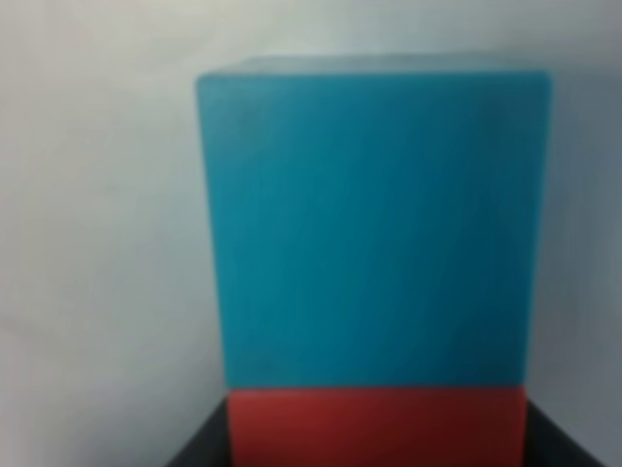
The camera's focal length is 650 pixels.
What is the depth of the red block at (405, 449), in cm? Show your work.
True span ≈ 4.6 cm
Edges: (230, 449), (522, 449)
Span in pixels = 522 - 230 = 292 px
Distance = focal length * true span / span in pixels = 650 * 4.6 / 292 = 10.2 cm
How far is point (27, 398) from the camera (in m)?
0.132
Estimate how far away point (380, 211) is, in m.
0.087
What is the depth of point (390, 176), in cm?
8.5
